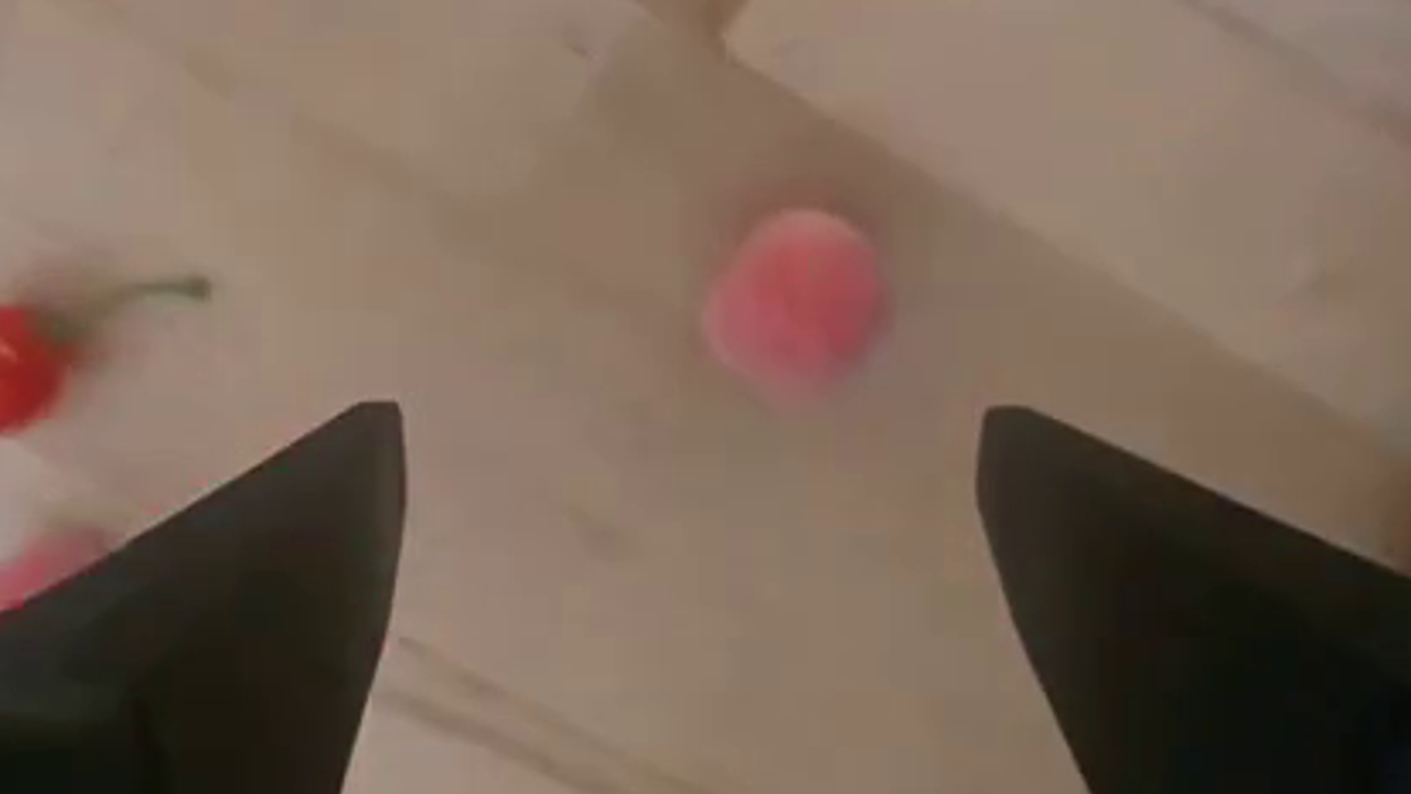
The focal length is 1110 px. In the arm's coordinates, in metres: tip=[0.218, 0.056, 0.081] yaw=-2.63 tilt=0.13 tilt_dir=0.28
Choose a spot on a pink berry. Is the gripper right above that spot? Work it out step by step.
Pink berry: at (795, 315)
Spot straight below the gripper: (747, 197)
Offset right in the image ≈ 0.009 m
Offset up in the image ≈ -0.018 m
Image right, in the arm's axes = (cos(yaw), sin(yaw)) = (cos(-2.63), sin(-2.63)) = (-0.872, -0.490)
Image up, in the arm's axes = (-sin(yaw), cos(yaw)) = (0.490, -0.872)
Move = offset right × image right + offset up × image up = 0.009 × (-0.872, -0.490) + (-0.018) × (0.490, -0.872) = (-0.017, 0.011) m
Goal = tip + move = (0.218, 0.056) + (-0.017, 0.011) = (0.201, 0.067) m
Length of the move = √((-0.017)² + 0.011²) = 0.02025 m
Lined up (within 0.02 m)? 0.02025 ≥ 0.02, so no
